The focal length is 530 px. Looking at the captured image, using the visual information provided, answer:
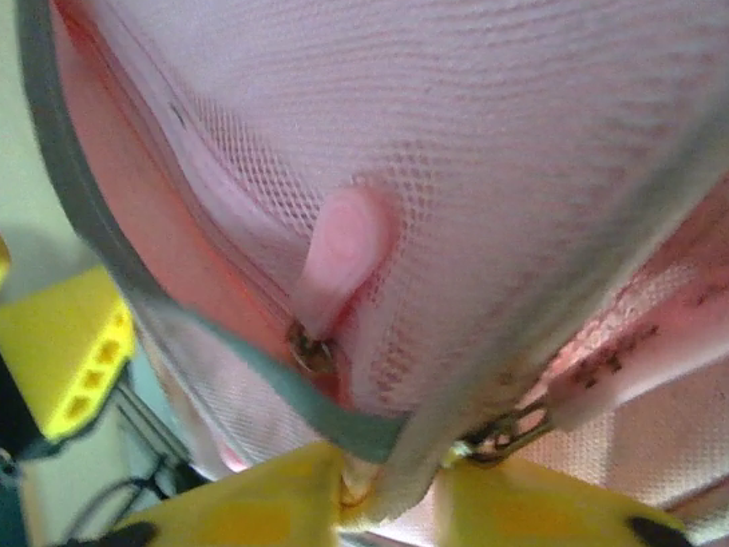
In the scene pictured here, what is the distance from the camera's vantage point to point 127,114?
13.1 centimetres

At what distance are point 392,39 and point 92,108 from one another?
95 millimetres

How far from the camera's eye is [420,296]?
0.257 ft

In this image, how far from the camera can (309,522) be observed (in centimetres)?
6.4

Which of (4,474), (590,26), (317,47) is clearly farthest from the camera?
(4,474)

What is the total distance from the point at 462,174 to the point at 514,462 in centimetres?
4.3

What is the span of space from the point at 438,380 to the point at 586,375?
0.88 inches

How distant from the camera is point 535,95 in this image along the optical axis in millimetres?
66

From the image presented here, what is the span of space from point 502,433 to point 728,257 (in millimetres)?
41

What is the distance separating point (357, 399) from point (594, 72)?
0.06m

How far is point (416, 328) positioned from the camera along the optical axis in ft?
0.26

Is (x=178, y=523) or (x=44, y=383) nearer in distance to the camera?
(x=178, y=523)

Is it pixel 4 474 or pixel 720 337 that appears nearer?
pixel 720 337

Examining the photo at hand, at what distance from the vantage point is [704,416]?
0.264 feet

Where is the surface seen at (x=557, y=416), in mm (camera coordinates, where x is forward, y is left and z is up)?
(79, -29, -22)

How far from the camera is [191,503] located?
0.07m

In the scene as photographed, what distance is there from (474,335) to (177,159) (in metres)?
0.08

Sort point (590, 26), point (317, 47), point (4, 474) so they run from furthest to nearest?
1. point (4, 474)
2. point (317, 47)
3. point (590, 26)

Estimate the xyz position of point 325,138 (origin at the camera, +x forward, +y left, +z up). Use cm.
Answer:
(8.8, 0.6, 2.3)

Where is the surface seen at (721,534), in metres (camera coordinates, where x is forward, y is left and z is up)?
(0.085, -0.059, -0.043)

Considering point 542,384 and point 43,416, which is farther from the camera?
point 43,416

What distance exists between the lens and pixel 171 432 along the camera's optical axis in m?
0.48

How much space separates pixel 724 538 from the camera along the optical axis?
0.09m
